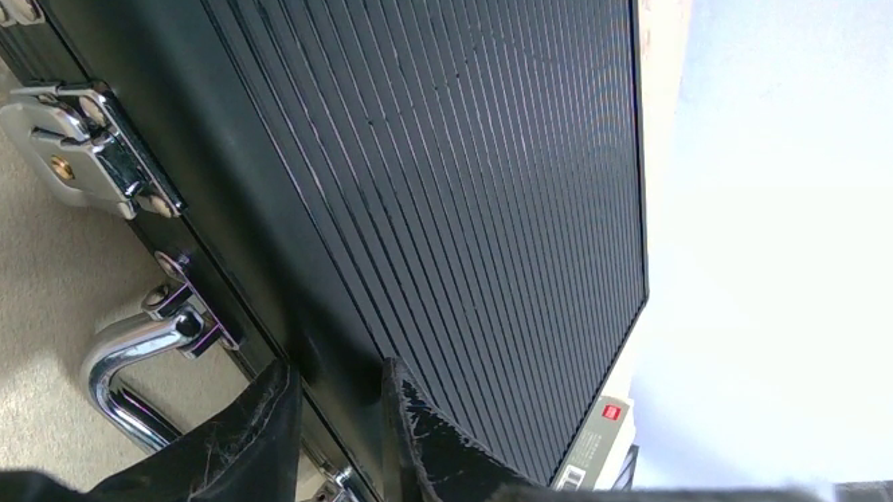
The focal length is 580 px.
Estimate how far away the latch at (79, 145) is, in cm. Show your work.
True size ≈ 2.8 cm
Opposite edges: (41, 88), (129, 219)
Apparent size = √((129 - 41)² + (219 - 88)²) = 158 px
Distance from the camera = focal length × true size / apparent size = 580 × 2.8 / 158 = 10.3 cm
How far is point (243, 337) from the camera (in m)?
0.145
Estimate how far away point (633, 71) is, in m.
0.241
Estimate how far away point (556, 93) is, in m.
0.194
